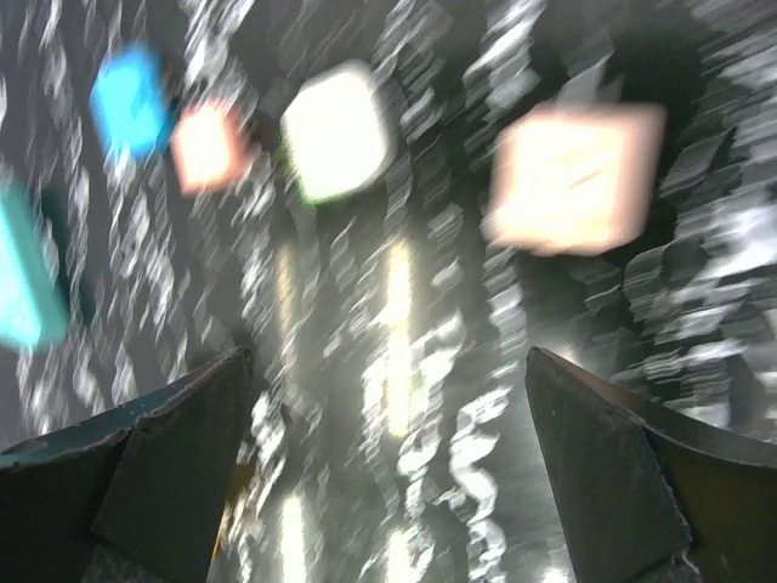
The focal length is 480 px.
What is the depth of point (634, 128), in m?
0.249
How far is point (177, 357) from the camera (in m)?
0.410
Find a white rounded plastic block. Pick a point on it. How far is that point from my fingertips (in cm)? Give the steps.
Where the fingertips would meet: pixel (387, 358), depth ≈ 14.9 cm
White rounded plastic block: pixel (338, 145), depth ≈ 29.9 cm
Forward = object depth − fingertip depth = 29.9 − 14.9 = 15.0 cm
Right of the fingertips ≈ -3.3 cm
Down from the fingertips ≈ -11.5 cm
Distance = √(forward² + right² + down²) = √(15.0² + (-3.3)² + (-11.5)²) = 19.2 cm
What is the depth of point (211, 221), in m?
0.367
